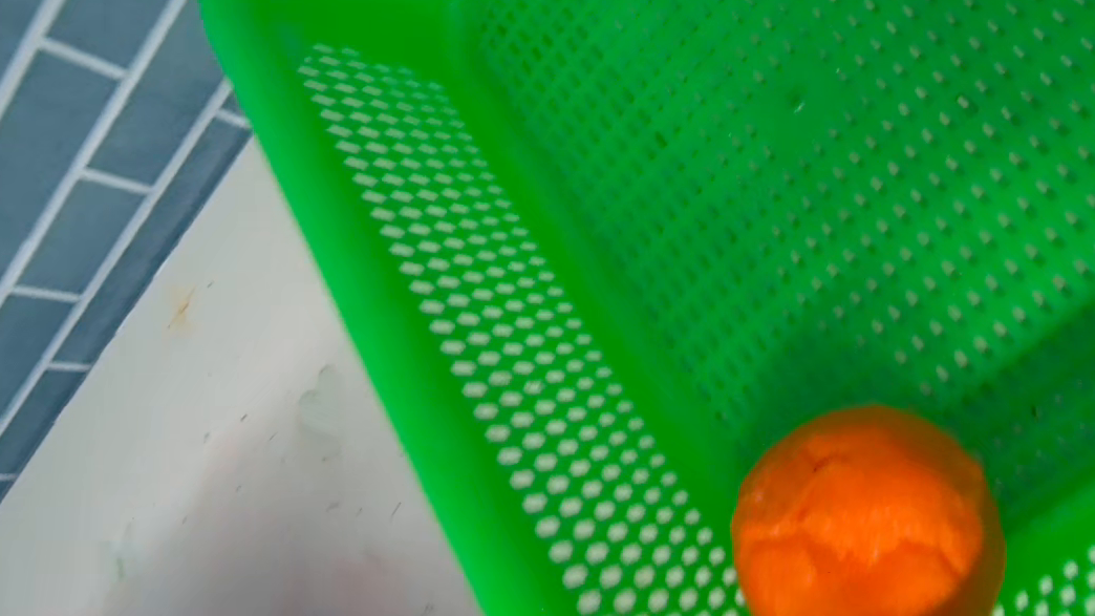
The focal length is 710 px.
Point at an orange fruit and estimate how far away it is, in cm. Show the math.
Position in the image: (866, 532)
Edges: (741, 586), (997, 516)
Size in the image = √((997 − 741)² + (586 − 516)²) = 265 px
Real size ≈ 6.6 cm
Depth = focal length × real size / size in the image = 710 × 6.6 / 265 = 17.7 cm
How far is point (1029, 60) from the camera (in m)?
0.215
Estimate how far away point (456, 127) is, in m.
0.290
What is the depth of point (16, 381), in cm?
47.0
